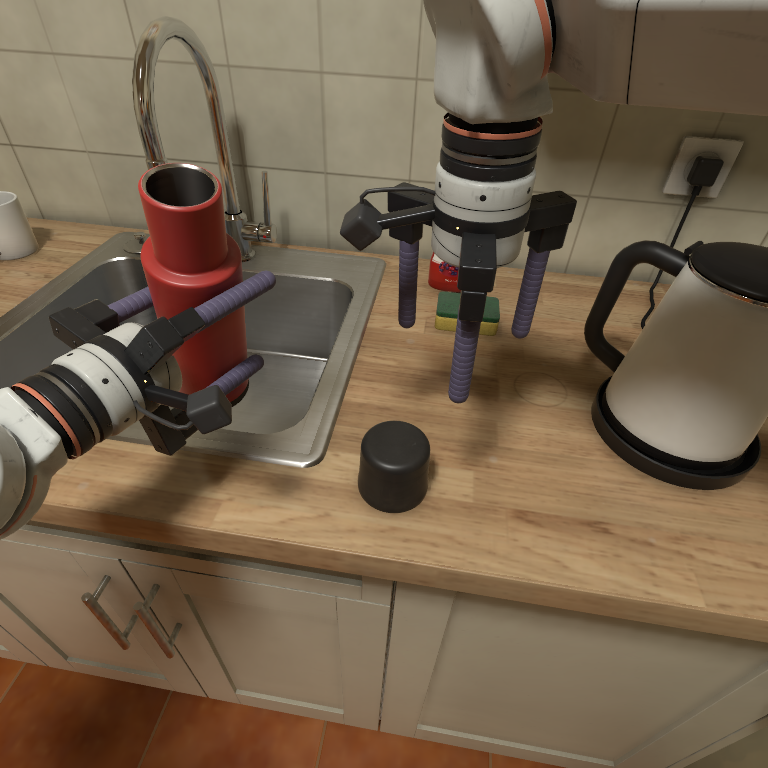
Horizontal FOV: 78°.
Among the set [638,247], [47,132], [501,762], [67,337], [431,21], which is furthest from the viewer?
[501,762]

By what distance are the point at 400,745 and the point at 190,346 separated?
43.18 inches

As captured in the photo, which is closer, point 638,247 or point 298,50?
point 638,247

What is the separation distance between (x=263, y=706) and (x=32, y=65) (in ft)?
4.129

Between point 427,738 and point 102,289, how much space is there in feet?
3.500

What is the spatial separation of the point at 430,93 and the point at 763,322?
1.865 feet

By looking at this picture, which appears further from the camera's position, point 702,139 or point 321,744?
point 321,744

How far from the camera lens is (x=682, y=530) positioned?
1.574 feet

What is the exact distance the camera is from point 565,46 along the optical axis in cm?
24.9

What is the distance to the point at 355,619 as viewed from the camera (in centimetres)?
63.8

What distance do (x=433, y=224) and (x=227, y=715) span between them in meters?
1.237

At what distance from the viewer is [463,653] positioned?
2.217 feet

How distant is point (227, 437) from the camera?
1.797ft

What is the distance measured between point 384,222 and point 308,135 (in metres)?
0.561

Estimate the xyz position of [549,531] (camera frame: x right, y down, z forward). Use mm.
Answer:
(165, 147, 473)

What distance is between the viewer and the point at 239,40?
0.726 meters

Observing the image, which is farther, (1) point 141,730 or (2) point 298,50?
(1) point 141,730

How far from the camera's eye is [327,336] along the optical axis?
2.970ft

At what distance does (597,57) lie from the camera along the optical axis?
23.3 cm

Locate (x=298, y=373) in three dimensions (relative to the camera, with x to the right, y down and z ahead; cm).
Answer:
(-16.2, -2.0, 90.4)

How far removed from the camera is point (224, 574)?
24.00 inches

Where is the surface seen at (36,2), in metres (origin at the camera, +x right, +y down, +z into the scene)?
(-0.536, -0.588, 0.734)

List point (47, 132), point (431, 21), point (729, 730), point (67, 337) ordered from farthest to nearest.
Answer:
point (47, 132) > point (729, 730) > point (67, 337) > point (431, 21)
